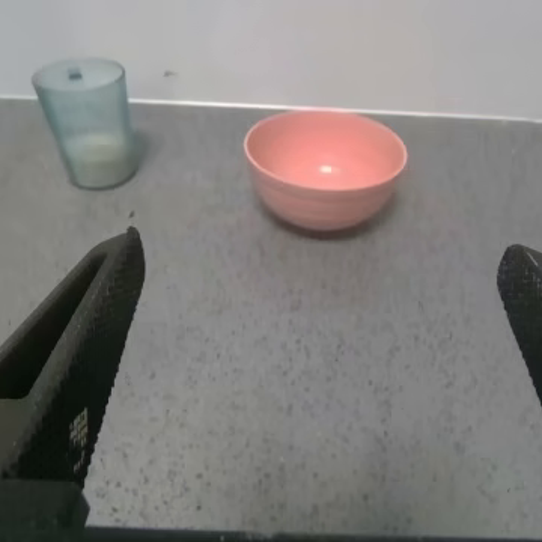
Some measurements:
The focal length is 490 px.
* **est. distance the cup @ (85, 122) to the bowl @ (325, 167):** 239 mm
* **the cup @ (85, 122) longest dimension:** 132 mm
* **grip width for the cup @ (85, 122):** 73 mm
* **lens-to-bowl @ (325, 167) distance:** 514 mm
* **camera range to the cup @ (85, 122):** 453 mm
